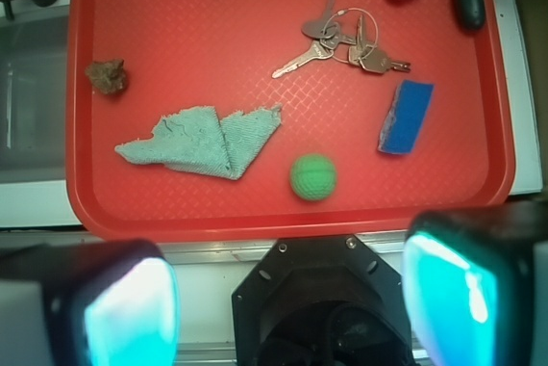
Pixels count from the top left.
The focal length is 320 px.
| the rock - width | 3 cm |
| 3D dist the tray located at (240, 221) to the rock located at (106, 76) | 17 cm |
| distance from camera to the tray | 29 cm |
